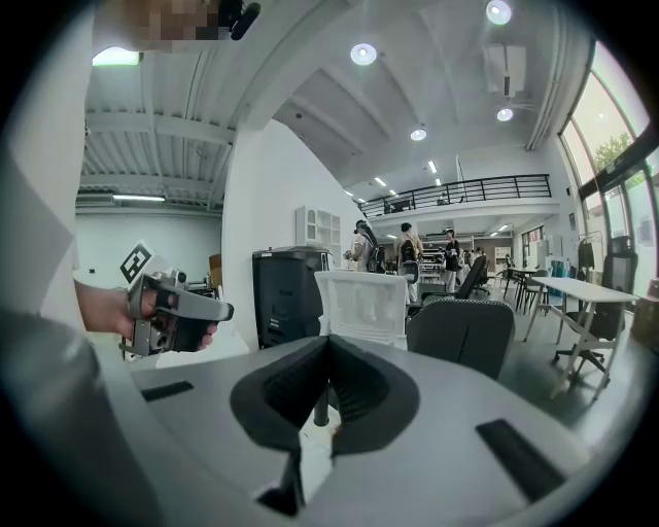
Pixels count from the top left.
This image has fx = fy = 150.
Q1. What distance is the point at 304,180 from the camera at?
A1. 9 ft

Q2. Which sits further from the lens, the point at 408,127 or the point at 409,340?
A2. the point at 408,127

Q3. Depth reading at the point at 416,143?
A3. 13 ft

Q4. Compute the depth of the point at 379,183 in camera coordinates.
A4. 19 ft

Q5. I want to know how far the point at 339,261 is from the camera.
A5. 10 ft

